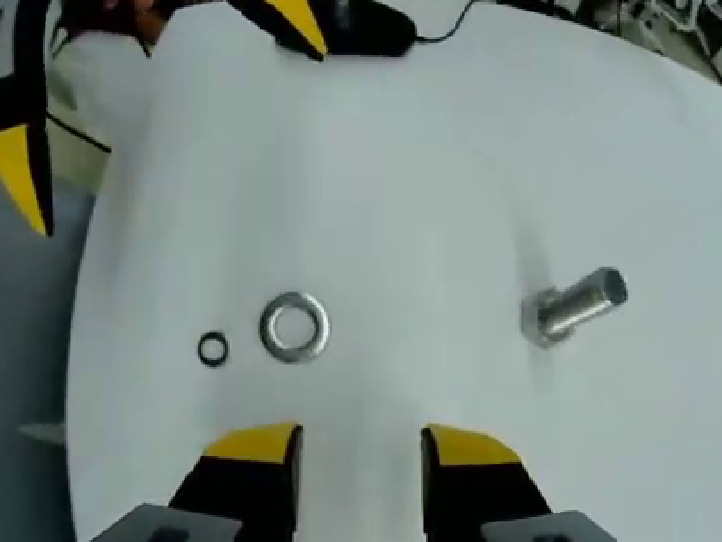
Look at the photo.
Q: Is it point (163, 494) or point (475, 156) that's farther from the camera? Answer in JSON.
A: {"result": "point (475, 156)"}
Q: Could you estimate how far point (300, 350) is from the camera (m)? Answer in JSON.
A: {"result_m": 0.186}
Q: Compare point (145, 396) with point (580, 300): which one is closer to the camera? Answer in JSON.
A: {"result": "point (580, 300)"}
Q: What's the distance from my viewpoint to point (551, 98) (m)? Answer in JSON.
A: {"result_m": 0.256}
